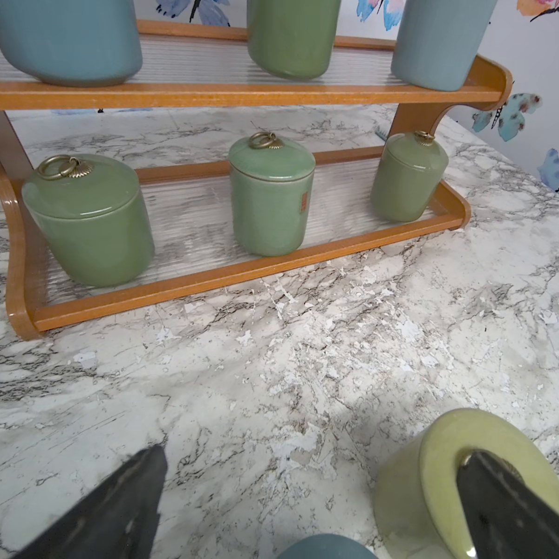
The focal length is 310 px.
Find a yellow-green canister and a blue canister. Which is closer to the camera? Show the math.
Yellow-green canister: at (412, 167), depth ≈ 34.9 cm
Blue canister: at (443, 26), depth ≈ 27.9 cm
Comparison: 27.9 < 34.9
Closer: blue canister
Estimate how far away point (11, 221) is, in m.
0.257
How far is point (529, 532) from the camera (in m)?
0.066
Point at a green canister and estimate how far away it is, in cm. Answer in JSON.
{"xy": [83, 199], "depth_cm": 21.9}
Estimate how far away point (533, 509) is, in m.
0.069
